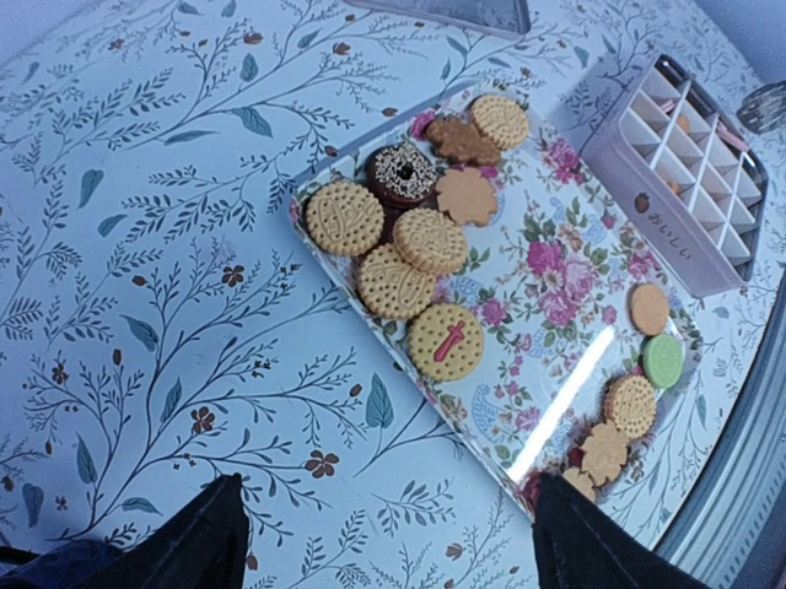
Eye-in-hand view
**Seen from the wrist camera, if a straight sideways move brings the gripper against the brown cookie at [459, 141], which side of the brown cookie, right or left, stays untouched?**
right

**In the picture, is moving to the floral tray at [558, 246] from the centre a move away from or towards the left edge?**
away from

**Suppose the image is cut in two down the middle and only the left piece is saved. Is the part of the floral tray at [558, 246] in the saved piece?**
no

